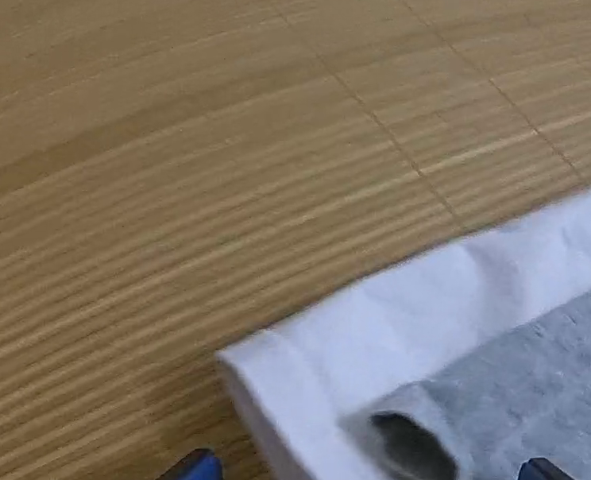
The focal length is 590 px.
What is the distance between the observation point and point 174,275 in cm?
19.3

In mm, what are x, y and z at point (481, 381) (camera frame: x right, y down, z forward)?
(53, 40, 160)

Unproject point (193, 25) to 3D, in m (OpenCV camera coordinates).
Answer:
(-0.051, -0.104, 0.276)

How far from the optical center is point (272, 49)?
10.39 inches

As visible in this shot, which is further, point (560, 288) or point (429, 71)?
point (429, 71)

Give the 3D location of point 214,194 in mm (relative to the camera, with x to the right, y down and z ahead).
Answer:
(-29, -16, 212)

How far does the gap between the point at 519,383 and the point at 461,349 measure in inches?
0.79

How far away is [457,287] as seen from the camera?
179 millimetres

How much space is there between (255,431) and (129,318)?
5.9cm

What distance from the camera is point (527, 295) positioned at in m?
0.177

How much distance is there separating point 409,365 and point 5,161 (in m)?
0.178

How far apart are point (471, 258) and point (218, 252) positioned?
82 mm

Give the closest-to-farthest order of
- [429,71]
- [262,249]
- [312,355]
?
[312,355]
[262,249]
[429,71]

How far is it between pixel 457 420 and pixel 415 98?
142 millimetres

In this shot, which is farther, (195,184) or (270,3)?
(270,3)

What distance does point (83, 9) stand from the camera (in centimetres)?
28.7

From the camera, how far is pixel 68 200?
0.698ft

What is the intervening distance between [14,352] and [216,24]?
17.8cm

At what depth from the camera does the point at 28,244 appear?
0.661 ft

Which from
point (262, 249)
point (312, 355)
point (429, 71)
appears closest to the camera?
point (312, 355)

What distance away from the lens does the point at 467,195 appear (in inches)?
8.38

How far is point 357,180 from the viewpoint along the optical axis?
0.215 m

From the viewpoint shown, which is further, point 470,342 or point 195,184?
point 195,184
